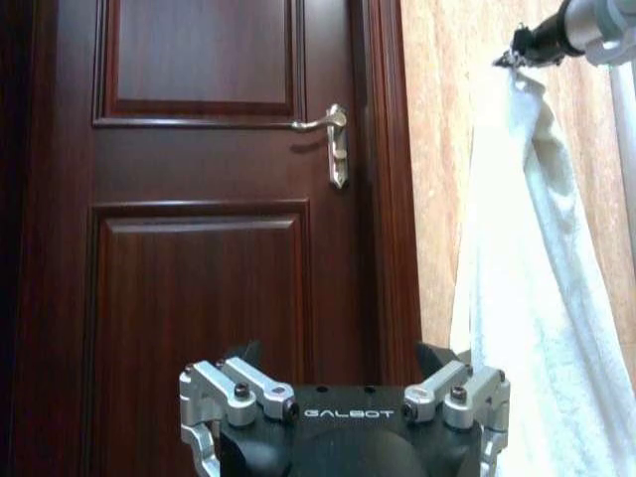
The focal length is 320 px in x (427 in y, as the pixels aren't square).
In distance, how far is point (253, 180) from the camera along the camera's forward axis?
667 millimetres

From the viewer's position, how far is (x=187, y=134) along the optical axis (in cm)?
65.7

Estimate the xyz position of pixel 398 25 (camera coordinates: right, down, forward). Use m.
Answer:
(0.145, -0.312, 0.627)

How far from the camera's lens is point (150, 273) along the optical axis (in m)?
0.619

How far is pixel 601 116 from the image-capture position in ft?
2.264

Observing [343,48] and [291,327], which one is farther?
[343,48]

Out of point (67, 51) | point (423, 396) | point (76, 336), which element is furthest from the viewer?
point (67, 51)

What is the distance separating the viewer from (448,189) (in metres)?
0.620

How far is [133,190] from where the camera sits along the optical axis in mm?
629

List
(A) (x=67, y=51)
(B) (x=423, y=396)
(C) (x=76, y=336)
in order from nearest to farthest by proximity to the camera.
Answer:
1. (B) (x=423, y=396)
2. (C) (x=76, y=336)
3. (A) (x=67, y=51)

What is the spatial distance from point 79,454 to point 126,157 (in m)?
0.413

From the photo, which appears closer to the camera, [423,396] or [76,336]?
[423,396]

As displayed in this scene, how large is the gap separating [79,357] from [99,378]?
46mm

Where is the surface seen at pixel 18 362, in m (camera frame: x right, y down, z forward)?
(-0.533, 0.158, 0.565)

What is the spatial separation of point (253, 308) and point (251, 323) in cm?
2.2

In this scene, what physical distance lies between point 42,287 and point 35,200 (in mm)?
123

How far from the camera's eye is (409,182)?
0.592 metres

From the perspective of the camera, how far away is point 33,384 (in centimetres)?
56.6

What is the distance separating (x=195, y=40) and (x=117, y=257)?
0.368 meters

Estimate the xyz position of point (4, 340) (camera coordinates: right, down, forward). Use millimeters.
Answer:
(-540, 126, 549)

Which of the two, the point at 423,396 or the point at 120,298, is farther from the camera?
the point at 120,298

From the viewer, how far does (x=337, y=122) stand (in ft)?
2.259

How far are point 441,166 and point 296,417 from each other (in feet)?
1.875
